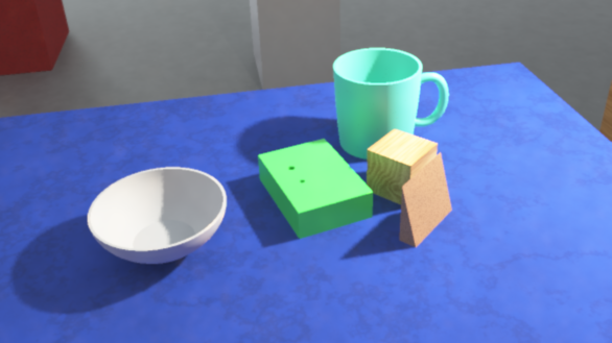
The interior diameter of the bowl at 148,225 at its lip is 4.8 inches.
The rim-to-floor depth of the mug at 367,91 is 3.7 inches.
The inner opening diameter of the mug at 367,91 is 3.6 inches.
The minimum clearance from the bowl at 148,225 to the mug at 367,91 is 6.8 inches.
